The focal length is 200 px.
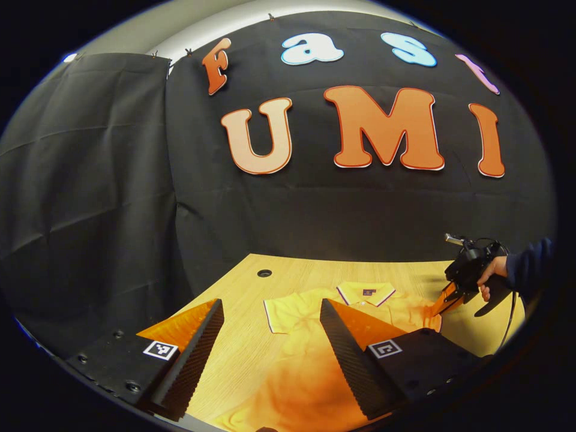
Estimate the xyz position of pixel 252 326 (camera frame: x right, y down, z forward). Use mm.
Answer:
(-83, 316, 402)

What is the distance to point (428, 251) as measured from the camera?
58.0 cm

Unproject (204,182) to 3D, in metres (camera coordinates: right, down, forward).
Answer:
(-0.370, -0.176, 0.792)

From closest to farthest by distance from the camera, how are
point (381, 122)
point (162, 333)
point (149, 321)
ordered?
1. point (162, 333)
2. point (381, 122)
3. point (149, 321)

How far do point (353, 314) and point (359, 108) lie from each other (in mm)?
632

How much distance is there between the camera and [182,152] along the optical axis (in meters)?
0.77

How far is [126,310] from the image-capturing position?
1.620 ft

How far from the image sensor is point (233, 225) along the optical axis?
0.84m

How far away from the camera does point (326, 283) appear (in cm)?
58.5

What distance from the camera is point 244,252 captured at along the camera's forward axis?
0.87 meters

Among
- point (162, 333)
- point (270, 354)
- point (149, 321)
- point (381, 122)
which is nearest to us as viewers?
point (162, 333)

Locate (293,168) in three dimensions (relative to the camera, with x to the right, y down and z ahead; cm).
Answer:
(2.0, -18.9, 66.0)

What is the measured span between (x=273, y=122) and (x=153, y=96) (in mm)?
716

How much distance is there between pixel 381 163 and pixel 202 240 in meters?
0.84

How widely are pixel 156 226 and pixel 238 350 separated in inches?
26.88

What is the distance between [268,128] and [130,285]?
90.8 centimetres

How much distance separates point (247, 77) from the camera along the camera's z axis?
55.8 cm

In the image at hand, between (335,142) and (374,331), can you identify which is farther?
(335,142)

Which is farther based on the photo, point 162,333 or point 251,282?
point 251,282

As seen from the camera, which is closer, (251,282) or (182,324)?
(182,324)

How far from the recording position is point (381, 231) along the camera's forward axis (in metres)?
0.64

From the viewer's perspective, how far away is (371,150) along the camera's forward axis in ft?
1.78

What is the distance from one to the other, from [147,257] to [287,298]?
0.62 meters
